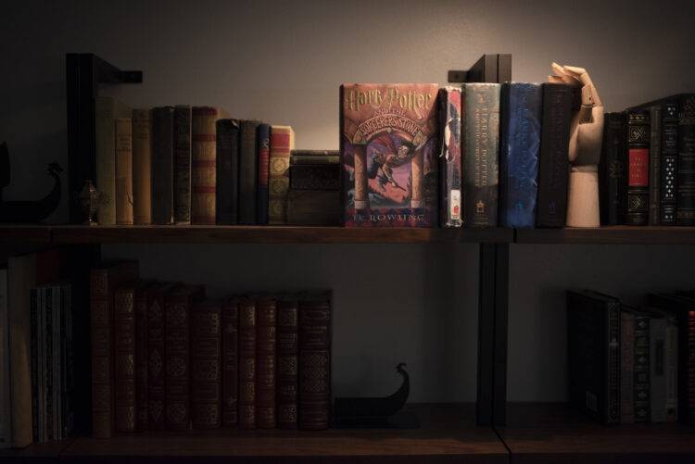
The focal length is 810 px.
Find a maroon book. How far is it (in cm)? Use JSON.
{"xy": [179, 356], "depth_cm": 138.6}
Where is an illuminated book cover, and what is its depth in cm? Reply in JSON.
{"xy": [390, 156], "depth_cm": 128.3}
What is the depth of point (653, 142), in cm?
132.5
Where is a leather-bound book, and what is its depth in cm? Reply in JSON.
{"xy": [105, 341], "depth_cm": 134.7}
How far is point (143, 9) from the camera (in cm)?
154.9
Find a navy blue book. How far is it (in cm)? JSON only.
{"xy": [518, 153], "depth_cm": 126.8}
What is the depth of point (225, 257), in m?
1.575
